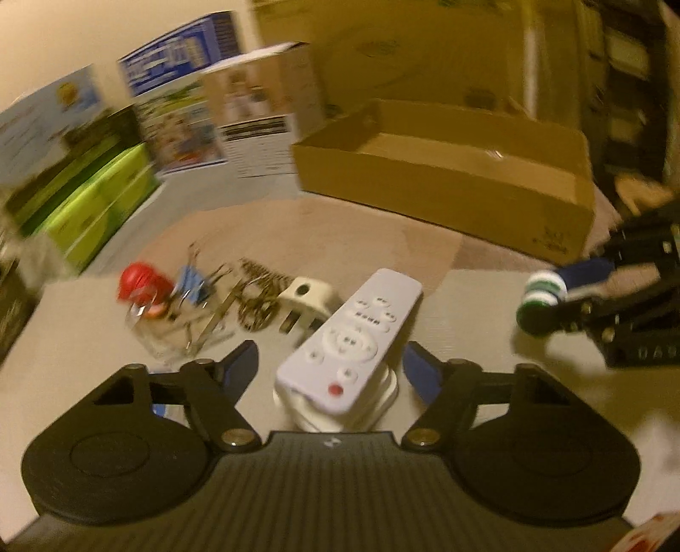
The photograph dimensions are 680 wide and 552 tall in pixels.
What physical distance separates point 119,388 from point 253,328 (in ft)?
0.570

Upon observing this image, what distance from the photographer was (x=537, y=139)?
341mm

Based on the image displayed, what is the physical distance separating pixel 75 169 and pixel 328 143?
0.433 meters

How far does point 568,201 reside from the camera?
7.66 inches

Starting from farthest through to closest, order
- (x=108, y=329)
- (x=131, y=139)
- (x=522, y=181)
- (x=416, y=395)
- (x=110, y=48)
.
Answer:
(x=110, y=48), (x=131, y=139), (x=522, y=181), (x=108, y=329), (x=416, y=395)

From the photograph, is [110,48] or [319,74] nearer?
[319,74]

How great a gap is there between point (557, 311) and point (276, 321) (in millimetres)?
203

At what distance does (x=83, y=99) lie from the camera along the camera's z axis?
0.370 metres

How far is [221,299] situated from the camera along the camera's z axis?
0.890 ft

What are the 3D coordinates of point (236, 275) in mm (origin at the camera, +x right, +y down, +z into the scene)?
(-91, 7, 297)

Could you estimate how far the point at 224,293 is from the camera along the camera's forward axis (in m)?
0.276

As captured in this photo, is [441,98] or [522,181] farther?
[441,98]

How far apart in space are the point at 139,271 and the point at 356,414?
0.240 metres

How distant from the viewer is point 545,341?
188 millimetres

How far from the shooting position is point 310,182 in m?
0.379

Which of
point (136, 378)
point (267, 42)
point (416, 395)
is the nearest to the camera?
point (136, 378)

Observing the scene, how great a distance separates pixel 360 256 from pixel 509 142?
295 mm

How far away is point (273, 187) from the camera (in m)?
0.424

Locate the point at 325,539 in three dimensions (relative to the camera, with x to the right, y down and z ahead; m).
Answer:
(-0.001, 0.041, 0.035)

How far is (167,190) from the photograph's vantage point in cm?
50.6

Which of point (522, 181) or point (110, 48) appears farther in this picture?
point (110, 48)

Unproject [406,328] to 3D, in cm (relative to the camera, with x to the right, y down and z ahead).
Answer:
(5.5, 4.4, 22.5)

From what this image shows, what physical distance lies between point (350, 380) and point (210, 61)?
51.2 cm
